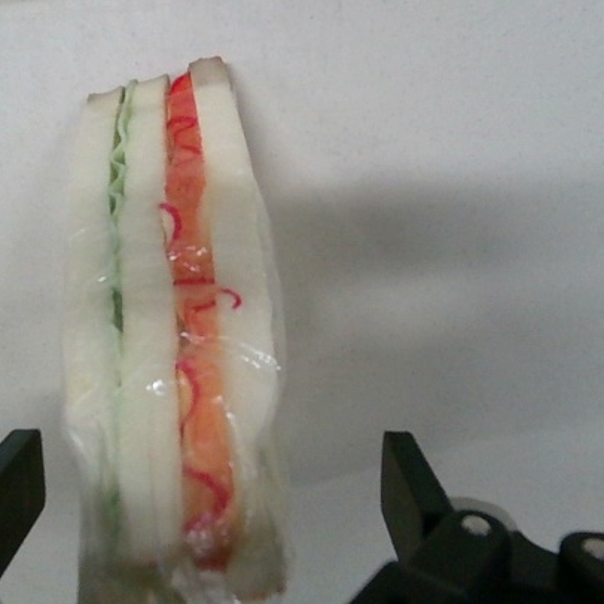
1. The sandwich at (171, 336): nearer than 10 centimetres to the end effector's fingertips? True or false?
true
